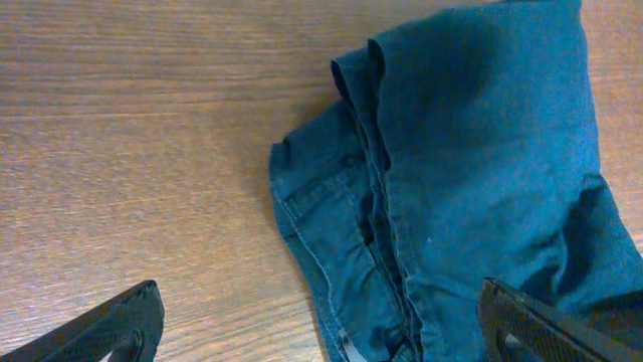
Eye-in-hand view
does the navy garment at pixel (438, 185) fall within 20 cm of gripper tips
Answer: Yes.
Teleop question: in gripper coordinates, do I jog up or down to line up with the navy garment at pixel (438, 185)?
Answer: Down.
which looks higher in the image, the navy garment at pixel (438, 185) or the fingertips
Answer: The navy garment at pixel (438, 185).
